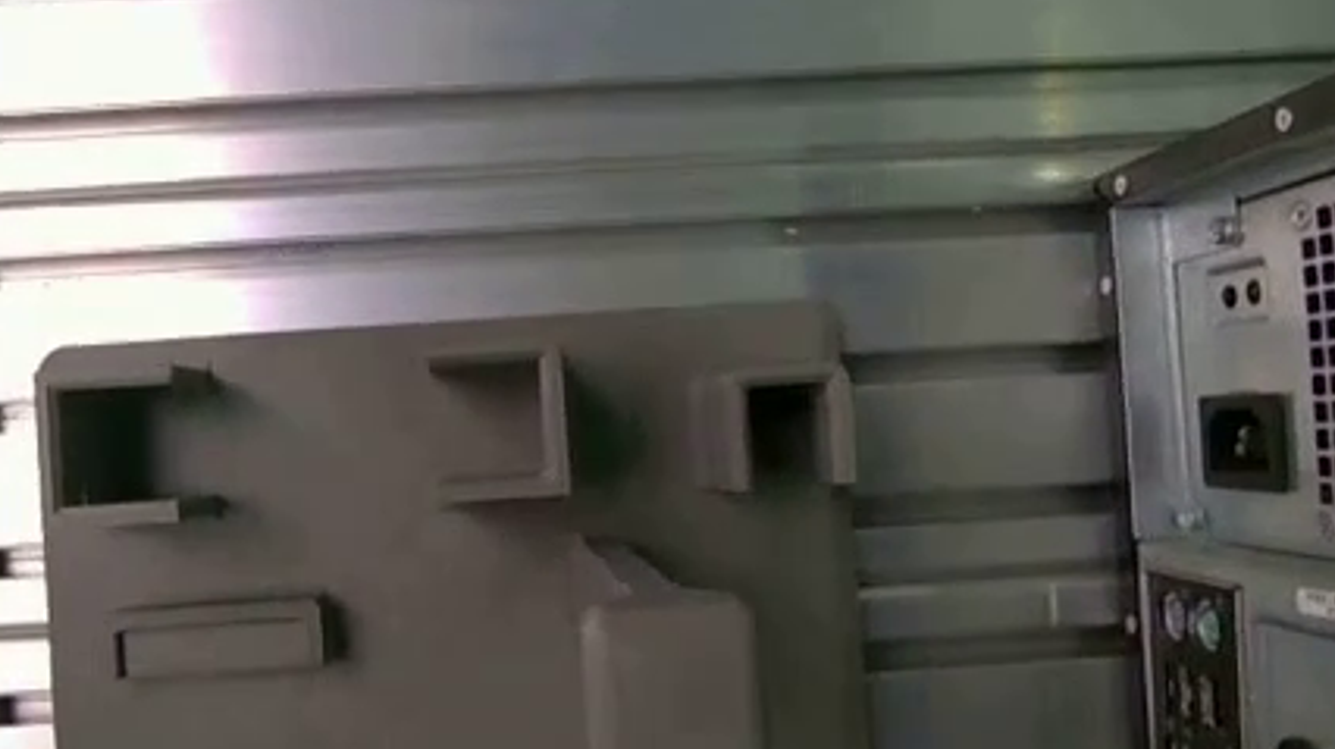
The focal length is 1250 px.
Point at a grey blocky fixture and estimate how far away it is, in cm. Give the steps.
Location: (462, 615)
Edge pixels: (54, 704), (857, 652)
Span in pixels = sqrt((857 - 54)^2 + (704 - 652)^2) = 805 px
Actual span: about 21.7 cm
Distance from the camera = focal length * actual span / span in pixels = 1250 * 21.7 / 805 = 33.7 cm
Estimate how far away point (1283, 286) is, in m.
0.287
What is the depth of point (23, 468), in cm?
33.9
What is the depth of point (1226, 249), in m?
0.309
